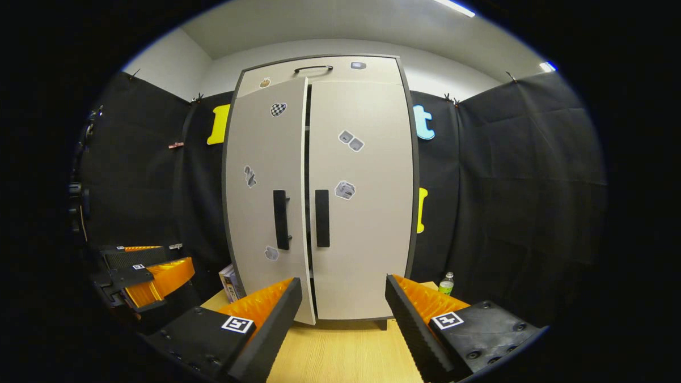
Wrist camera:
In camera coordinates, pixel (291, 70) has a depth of 43 centimetres.
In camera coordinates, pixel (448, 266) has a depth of 110 centimetres.
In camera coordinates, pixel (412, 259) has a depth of 44 centimetres.
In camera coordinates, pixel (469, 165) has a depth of 101 centimetres.
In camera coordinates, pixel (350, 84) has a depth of 41 centimetres.
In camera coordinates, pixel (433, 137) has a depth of 108 centimetres.
